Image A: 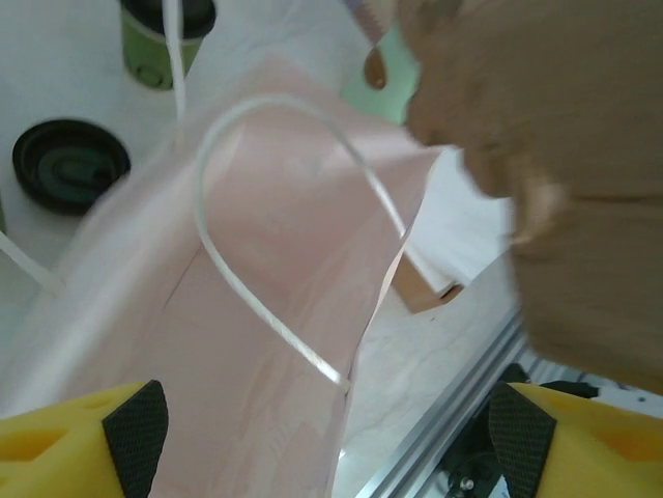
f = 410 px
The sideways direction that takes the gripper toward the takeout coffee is left.
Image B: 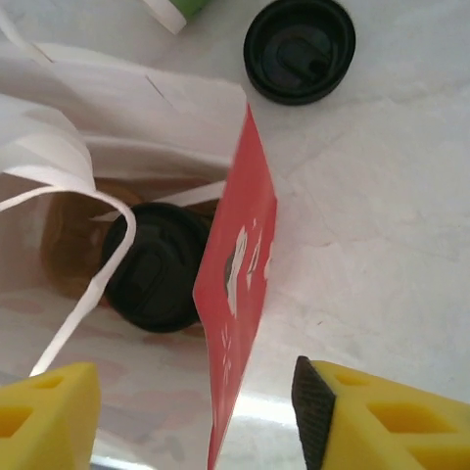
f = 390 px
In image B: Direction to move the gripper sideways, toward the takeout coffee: left.
